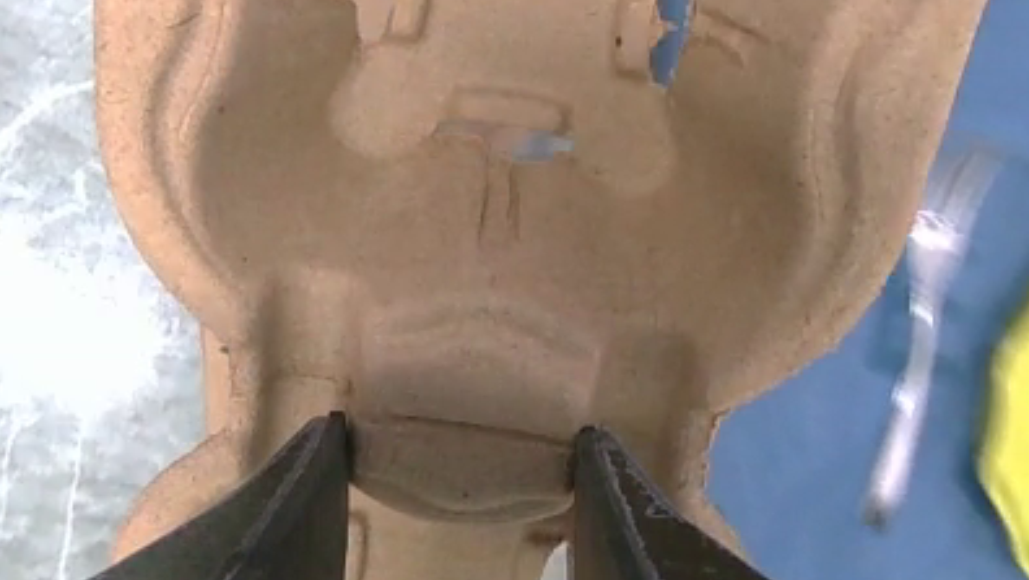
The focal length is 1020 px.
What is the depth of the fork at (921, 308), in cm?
40.9
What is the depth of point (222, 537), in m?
0.098
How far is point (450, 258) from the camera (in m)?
0.147
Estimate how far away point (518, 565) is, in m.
0.204
